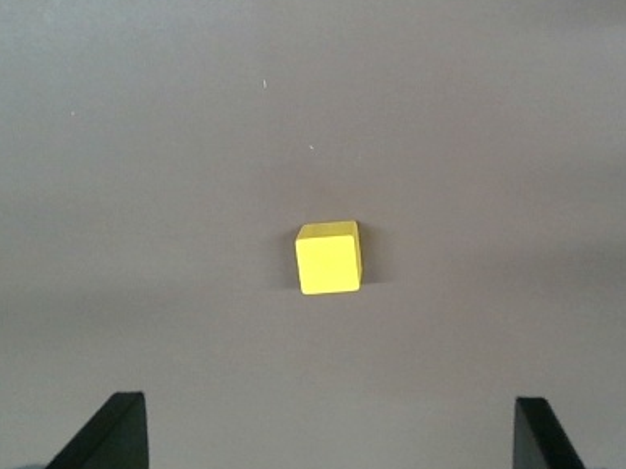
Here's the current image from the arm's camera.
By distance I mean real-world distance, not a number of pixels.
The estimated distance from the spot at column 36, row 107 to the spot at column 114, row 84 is 0.074 meters.
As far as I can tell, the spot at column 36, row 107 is 0.566 meters from the camera.
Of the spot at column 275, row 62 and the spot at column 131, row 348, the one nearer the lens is the spot at column 275, row 62.
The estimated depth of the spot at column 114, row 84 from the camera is 0.551 meters.
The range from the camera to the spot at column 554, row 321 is 0.565 meters.
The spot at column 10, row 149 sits 0.581 meters from the camera.
